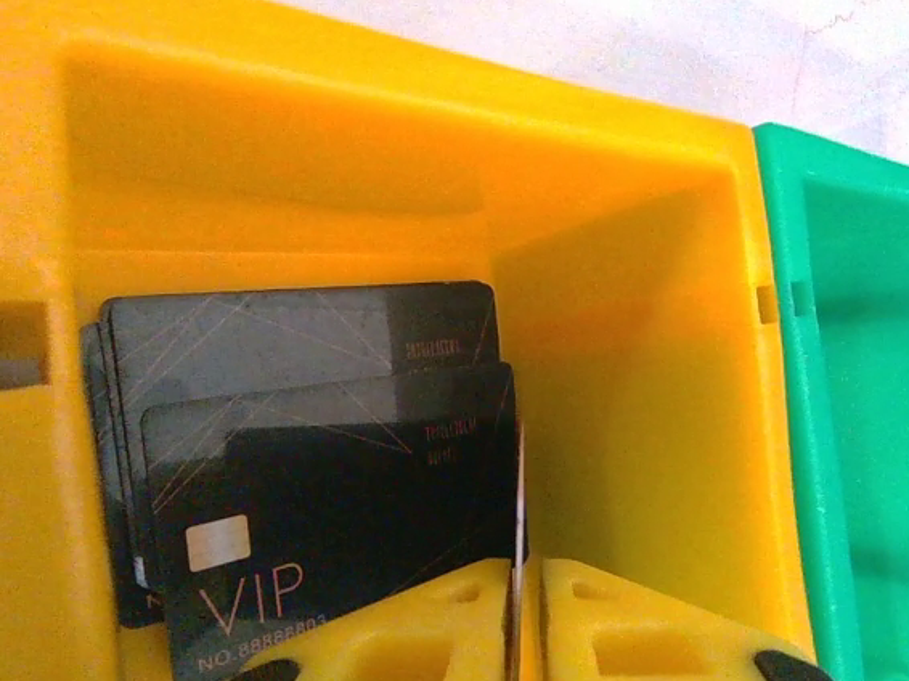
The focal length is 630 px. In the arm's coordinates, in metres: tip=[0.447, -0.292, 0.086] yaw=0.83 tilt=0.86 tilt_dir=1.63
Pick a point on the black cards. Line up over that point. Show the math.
Black cards: at (323, 519)
Going straight down, the gripper lands at: (365, 545)
Gap right in the picture ≈ -0.009 m
Gap up in the picture ≈ 0.007 m
Picture right, in the arm's axes = (cos(yaw), sin(yaw)) = (cos(0.83), sin(0.83)) = (0.675, 0.738)
Picture up, in the arm's axes = (-sin(yaw), cos(yaw)) = (-0.738, 0.675)
Move = gap right × picture right + gap up × picture up = -0.009 × (0.675, 0.738) + 0.007 × (-0.738, 0.675) = (-0.011, -0.002) m
New position = tip + move = (0.447, -0.292) + (-0.011, -0.002) = (0.436, -0.294) m
Distance to move = √((-0.011)² + (-0.002)²) = 0.011 m
Lined up already (within 0.02 m)? 0.011 < 0.02, so yes
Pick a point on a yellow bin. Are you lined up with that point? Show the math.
Yellow bin: at (643, 293)
Going straight down, the gripper lands at: (365, 545)
Gap right in the picture ≈ 0.036 m
Gap up in the picture ≈ 0.051 m
Picture right, in the arm's axes = (cos(yaw), sin(yaw)) = (cos(0.83), sin(0.83)) = (0.675, 0.738)
Picture up, in the arm's axes = (-sin(yaw), cos(yaw)) = (-0.738, 0.675)
Move = gap right × picture right + gap up × picture up = 0.036 × (0.675, 0.738) + 0.051 × (-0.738, 0.675) = (-0.013, 0.061) m
New position = tip + move = (0.447, -0.292) + (-0.013, 0.061) = (0.434, -0.231) m
Distance to move = √((-0.013)² + 0.061²) = 0.062 m
Lined up (within 0.02 m)? 0.062 ≥ 0.02, so no
